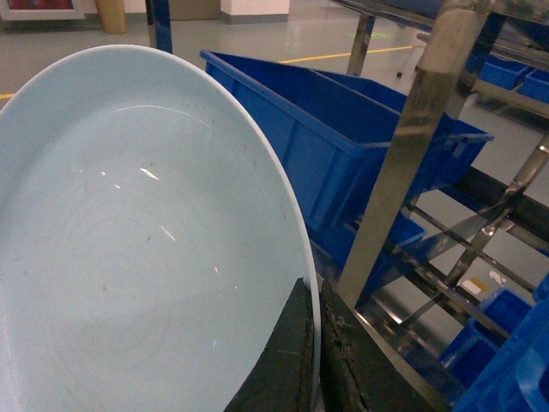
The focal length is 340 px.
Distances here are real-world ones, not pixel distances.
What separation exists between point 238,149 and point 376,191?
296 mm

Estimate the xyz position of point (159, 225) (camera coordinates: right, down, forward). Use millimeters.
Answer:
(-45, 4, 131)

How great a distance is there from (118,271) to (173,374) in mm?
45

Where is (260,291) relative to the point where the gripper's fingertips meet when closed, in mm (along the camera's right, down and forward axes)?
(-15, 2, 9)

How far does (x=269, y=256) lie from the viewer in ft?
0.353

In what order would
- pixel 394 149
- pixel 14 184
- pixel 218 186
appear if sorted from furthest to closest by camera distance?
pixel 394 149, pixel 14 184, pixel 218 186

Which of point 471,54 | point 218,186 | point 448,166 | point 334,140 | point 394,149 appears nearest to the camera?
point 218,186

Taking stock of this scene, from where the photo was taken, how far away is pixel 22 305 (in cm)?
14.7

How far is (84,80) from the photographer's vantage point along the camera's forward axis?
5.01 inches

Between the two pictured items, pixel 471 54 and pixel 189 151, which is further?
pixel 471 54

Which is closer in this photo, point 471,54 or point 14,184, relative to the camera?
point 14,184

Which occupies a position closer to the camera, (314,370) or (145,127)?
(314,370)

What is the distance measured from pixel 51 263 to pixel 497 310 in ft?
4.022

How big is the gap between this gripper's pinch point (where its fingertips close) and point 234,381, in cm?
4.0

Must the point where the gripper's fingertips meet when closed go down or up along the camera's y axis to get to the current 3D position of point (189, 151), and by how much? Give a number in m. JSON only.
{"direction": "up", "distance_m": 0.046}

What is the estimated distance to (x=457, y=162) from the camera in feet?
3.056

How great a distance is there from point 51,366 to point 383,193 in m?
0.322

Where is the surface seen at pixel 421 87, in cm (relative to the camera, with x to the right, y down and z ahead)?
(12.6, -11.2, 30.3)

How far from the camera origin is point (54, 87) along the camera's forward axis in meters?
0.129

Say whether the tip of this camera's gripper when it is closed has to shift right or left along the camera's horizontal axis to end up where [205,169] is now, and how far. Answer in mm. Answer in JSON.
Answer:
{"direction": "left", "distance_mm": 35}

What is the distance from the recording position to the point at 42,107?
134 millimetres

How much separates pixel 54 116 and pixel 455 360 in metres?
0.966

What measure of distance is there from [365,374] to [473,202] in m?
1.112

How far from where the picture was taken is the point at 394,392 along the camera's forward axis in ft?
0.205

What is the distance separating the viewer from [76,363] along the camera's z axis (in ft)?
0.451

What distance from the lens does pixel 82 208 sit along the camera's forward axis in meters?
0.142

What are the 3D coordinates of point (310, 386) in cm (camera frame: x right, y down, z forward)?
(0.7, 3.6, 7.1)
